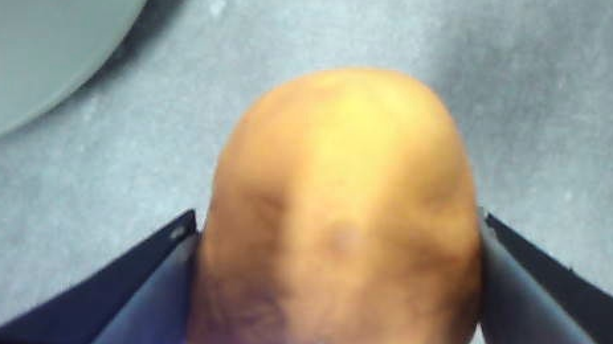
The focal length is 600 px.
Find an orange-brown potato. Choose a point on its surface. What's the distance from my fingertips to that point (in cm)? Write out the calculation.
Where the fingertips would meet: at (334, 225), depth ≈ 13.4 cm
Orange-brown potato: at (338, 261), depth ≈ 9.3 cm
Ahead = object depth - fingertip depth = 9.3 - 13.4 = -4.1 cm
Right of the fingertips ≈ 0.1 cm
Down from the fingertips ≈ -0.2 cm
Straight-line distance = sqrt(ahead^2 + right^2 + down^2) = sqrt((-4.1)^2 + 0.1^2 + (-0.2)^2) = 4.1 cm
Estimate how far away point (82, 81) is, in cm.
27.4
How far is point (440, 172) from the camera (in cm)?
10.8
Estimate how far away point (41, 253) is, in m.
0.297
